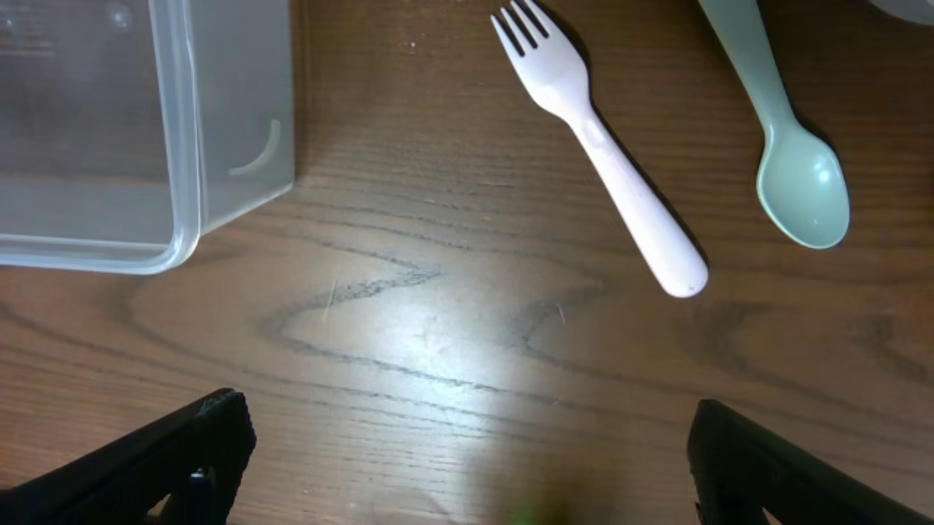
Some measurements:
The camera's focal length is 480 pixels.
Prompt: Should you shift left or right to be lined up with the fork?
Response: right

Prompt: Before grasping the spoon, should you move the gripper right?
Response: yes

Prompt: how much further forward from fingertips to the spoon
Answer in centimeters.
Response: about 12.7 cm

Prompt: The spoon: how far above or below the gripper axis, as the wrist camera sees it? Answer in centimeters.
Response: 1.7 cm up

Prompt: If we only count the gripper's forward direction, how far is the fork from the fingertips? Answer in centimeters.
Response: about 14.7 cm

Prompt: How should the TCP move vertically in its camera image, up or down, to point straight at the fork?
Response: up

